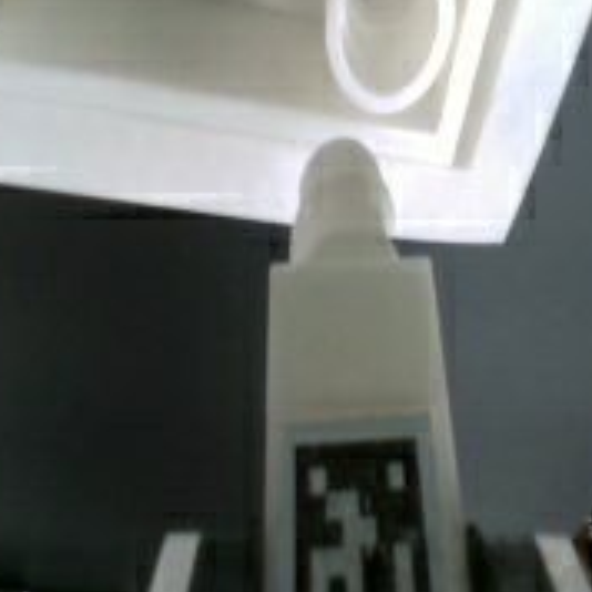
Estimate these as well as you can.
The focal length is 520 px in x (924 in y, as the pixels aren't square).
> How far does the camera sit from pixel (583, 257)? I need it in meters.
I'd say 0.217 meters.
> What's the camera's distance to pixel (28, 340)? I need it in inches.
It's about 9.6 inches away.
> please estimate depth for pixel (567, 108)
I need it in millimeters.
182 millimeters or so.
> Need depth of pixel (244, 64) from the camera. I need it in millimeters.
Looks like 151 millimeters.
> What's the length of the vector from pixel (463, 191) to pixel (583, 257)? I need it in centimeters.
My estimate is 8.9 centimeters.
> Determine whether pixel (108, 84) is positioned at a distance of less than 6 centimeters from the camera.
No.
